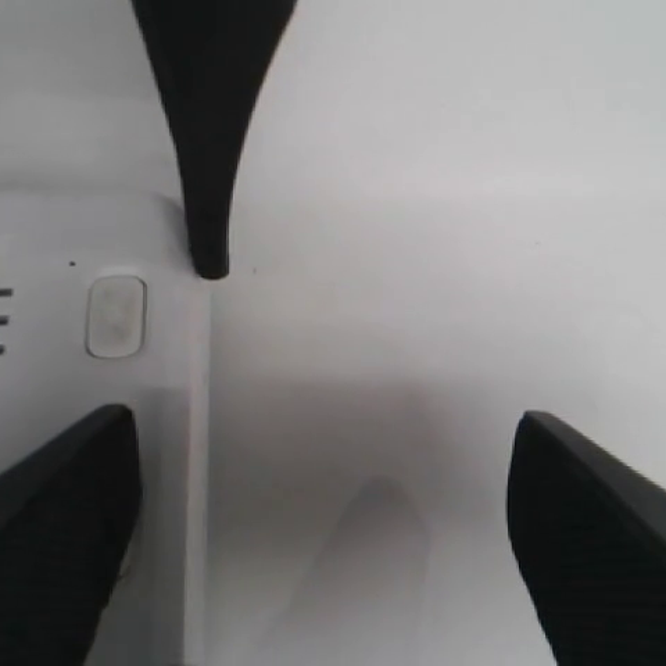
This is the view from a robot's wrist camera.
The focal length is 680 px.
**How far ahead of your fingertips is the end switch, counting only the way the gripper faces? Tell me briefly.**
About 0.8 inches, forward only.

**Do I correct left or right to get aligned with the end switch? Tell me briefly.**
Easy: left.

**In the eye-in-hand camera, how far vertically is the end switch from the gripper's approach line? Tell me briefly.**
1.0 inches up in the tool frame.

